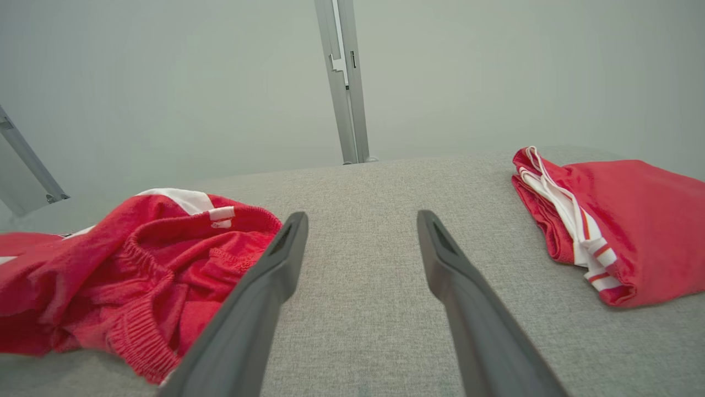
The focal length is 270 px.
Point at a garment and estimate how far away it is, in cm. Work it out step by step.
Position in the image: (118, 288)
Opposite edges: (115, 353), (148, 190)
Apparent size = √((148 - 115)² + (353 - 190)²) = 166 px
True size ≈ 12.5 cm
Distance from the camera = focal length · true size / apparent size = 270 · 12.5 / 166 = 20.3 cm
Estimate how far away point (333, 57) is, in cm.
62.2
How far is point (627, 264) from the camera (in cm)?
18.2
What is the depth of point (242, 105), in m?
0.694
